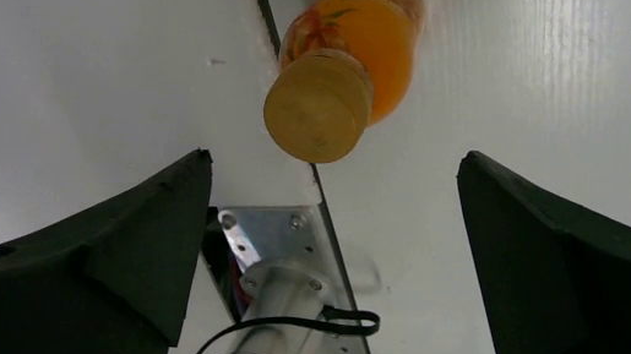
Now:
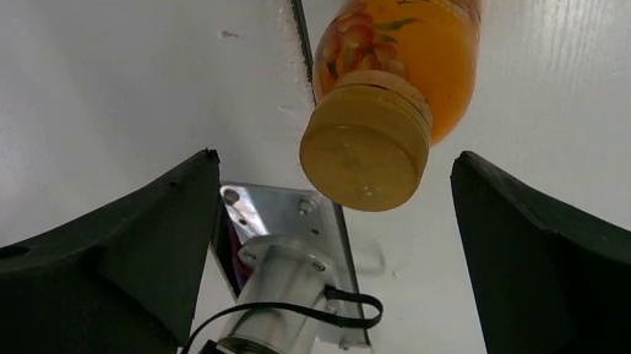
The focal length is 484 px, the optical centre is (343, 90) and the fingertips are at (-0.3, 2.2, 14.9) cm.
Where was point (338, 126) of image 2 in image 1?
[292, 86]
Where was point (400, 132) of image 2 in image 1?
[341, 88]
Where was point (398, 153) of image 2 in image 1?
[341, 105]
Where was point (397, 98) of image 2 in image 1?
[339, 64]
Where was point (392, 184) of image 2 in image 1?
[338, 133]
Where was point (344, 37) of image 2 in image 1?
[298, 29]
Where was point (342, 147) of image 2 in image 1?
[296, 104]
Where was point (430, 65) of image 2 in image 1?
[367, 42]
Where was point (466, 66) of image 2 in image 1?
[403, 51]
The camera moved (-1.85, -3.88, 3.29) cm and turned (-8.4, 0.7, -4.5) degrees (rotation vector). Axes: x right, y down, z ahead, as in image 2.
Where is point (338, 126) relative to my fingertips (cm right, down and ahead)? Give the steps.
Same point in image 1: (292, 86)
Lens distortion: small
Corrected for the turn = (292, 86) rotated by (8.4, -0.7, 4.5) degrees = (289, 10)
Parallax in y = 10 − 126 = -116 px
Pixels from centre = 10 − 90 = -80 px
Depth = (focal length × move down − pixels from centre × move ahead) / parallax = (484 × (-3.88) − (-80) × 3.29) / (-116) = (-1877.92 − (-263.2)) / (-116) = -1614.72 / (-116) = 13.9 cm
Right of the camera = (x − centre x) × depth / focal length = (338 − 343) × 13.9 / 484 = -0.1 cm
Down from the camera = (y − centre y) × depth / focal length = (126 − 90) × 13.9 / 484 = 1.0 cm
Offset = (right, down, depth) − fingertips = (-0.1, 1.0, 13.9) − (-0.3, 2.2, 14.9) = (0.2, -1.2, -1.0) cm
Between the fingers? maybe
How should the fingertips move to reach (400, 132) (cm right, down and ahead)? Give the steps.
Same point in image 1: (341, 88)
Lens distortion: small
Corrected for the turn = (341, 88) rotated by (8.4, -0.7, 4.5) degrees = (338, 16)
Parallax in y = 16 − 132 = -116 px
Pixels from centre = 16 − 90 = -74 px
Depth = (focal length × move down − pixels from centre × move ahead) / parallax = (484 × (-3.88) − (-74) × 3.29) / (-116) = (-1877.92 − (-243.46)) / (-116) = -1634.46 / (-116) = 14.1 cm
Right of the camera = (x − centre x) × depth / focal length = (400 − 343) × 14.1 / 484 = 1.7 cm
Down from the camera = (y − centre y) × depth / focal length = (132 − 90) × 14.1 / 484 = 1.2 cm
Offset = (right, down, depth) − fingertips = (1.7, 1.2, 14.1) − (-0.3, 2.2, 14.9) = (2.0, -1.0, -0.8) cm
Between the fingers? maybe
